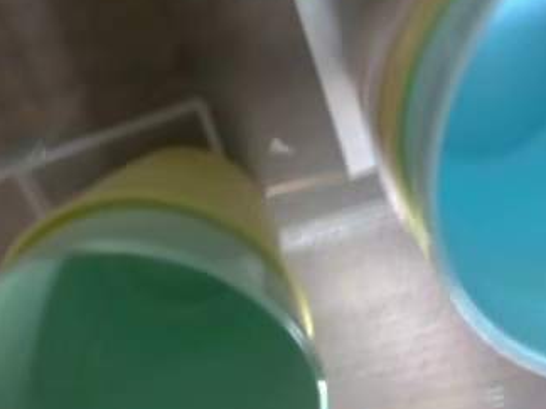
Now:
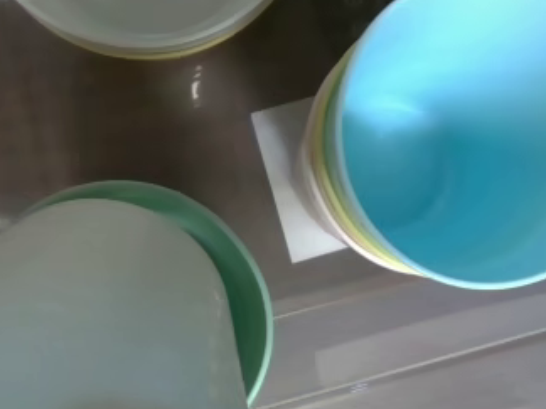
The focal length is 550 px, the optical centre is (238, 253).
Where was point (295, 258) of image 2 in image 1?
[353, 164]
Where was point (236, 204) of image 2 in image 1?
[277, 102]
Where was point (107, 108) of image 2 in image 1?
out of view
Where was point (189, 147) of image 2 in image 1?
[209, 30]
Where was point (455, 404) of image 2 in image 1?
hidden
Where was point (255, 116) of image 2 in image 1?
out of view
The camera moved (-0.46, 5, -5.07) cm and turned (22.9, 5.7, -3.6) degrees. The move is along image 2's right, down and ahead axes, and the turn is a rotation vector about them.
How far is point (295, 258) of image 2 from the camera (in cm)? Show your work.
Match in image 1: (353, 164)
Lens distortion: small
Corrected for the turn = (353, 164) rotated by (-22.9, -5.7, 3.6) degrees = (296, 393)
Shift in y = 393 − 258 = 135 px
Pixels from centre = 393 − 253 = 140 px
Depth = (focal length × move down − pixels from centre × move ahead) ÷ shift = (550 × 5 − 140 × (-5.07)) ÷ 135 = (2750 − (-709.8)) ÷ 135 = 3459.8 ÷ 135 = 25.6 cm
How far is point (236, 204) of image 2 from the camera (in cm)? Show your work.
Match in image 1: (277, 102)
Lens distortion: small
Corrected for the turn = (277, 102) rotated by (-22.9, -5.7, 3.6) degrees = (223, 327)
Shift in y = 327 − 204 = 123 px
Pixels from centre = 327 − 253 = 74 px
Depth = (focal length × move down − pixels from centre × move ahead) ÷ shift = (550 × 5 − 74 × (-5.07)) ÷ 123 = (2750 − (-375.18)) ÷ 123 = 3125.18 ÷ 123 = 25.4 cm
